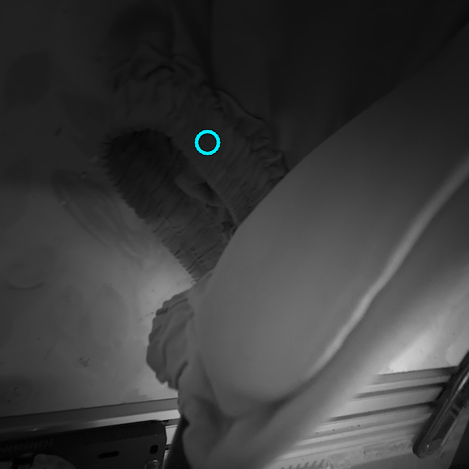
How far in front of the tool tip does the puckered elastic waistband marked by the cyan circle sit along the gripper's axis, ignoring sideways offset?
66 millimetres more.
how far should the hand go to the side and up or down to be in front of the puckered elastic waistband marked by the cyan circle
Roughly 2 millimetres to the right and 68 millimetres up.
